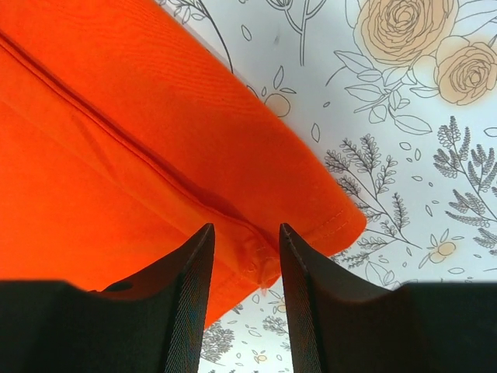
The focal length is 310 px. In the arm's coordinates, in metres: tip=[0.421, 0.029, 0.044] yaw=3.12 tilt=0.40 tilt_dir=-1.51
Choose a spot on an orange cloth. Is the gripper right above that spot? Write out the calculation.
Orange cloth: at (135, 144)
Spot straight below the gripper: (248, 203)
Offset right in the picture ≈ -0.060 m
Offset up in the picture ≈ 0.034 m
Picture right, in the arm's axes = (cos(yaw), sin(yaw)) = (cos(3.12), sin(3.12)) = (-1.000, 0.022)
Picture up, in the arm's axes = (-sin(yaw), cos(yaw)) = (-0.022, -1.000)
Move = offset right × picture right + offset up × picture up = -0.060 × (-1.000, 0.022) + 0.034 × (-0.022, -1.000) = (0.059, -0.035) m
New position = tip + move = (0.421, 0.029) + (0.059, -0.035) = (0.480, -0.006) m
Distance to move = √(0.059² + (-0.035)²) = 0.069 m
Lined up (within 0.02 m)? 0.069 ≥ 0.02, so no
